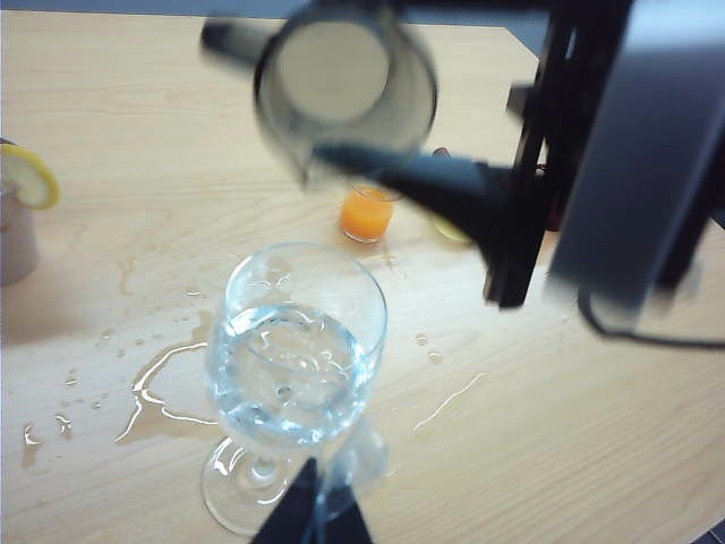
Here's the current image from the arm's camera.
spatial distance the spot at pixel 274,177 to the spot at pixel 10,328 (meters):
0.27
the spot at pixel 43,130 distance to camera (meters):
0.50
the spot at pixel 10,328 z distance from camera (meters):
0.37
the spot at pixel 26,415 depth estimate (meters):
0.33
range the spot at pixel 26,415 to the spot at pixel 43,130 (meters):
0.30
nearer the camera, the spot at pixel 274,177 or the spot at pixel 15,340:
spot at pixel 15,340
